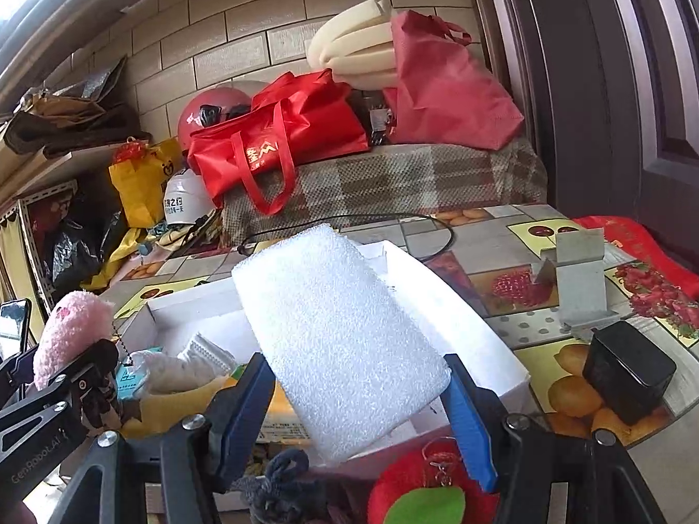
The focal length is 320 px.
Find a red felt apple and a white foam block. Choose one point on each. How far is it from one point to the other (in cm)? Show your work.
Red felt apple: at (432, 510), depth ≈ 8.8 cm
White foam block: at (339, 340), depth ≈ 10.8 cm
Offset in the image plane ≈ 7.0 cm
Depth offset = 10.8 − 8.8 = 2.0 cm
Total distance = √(offset in the image plane² + depth offset²) = √(7.0² + 2.0²) = 7.3 cm
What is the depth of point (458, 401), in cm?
9.1
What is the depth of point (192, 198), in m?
0.764
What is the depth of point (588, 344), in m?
0.208
